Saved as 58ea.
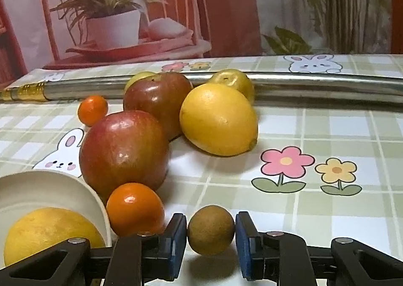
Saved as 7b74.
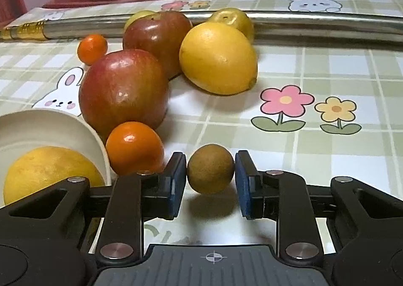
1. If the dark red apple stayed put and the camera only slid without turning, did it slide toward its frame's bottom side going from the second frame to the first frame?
no
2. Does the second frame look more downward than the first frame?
yes
